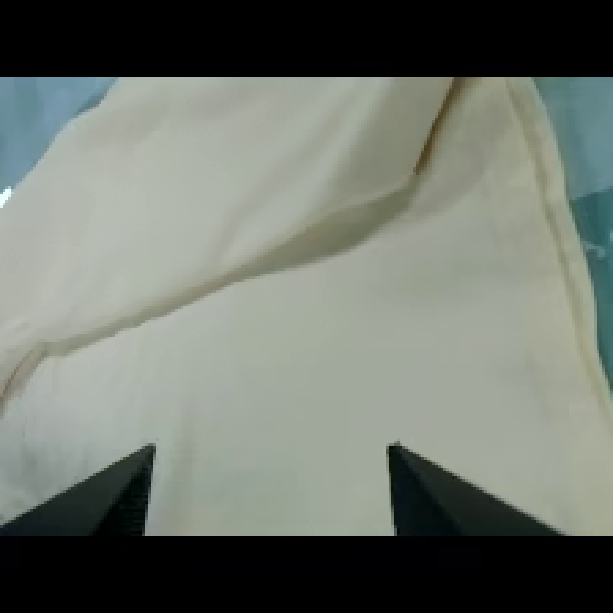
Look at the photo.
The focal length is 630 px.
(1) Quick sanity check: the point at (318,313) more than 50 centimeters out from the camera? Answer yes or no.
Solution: No.
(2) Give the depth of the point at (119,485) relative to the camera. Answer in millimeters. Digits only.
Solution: 161
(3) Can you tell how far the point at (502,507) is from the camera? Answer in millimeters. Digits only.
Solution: 146
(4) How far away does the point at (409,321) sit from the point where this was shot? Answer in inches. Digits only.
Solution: 11.4
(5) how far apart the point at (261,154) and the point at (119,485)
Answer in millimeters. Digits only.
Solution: 229
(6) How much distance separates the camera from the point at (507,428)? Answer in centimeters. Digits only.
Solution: 26.2
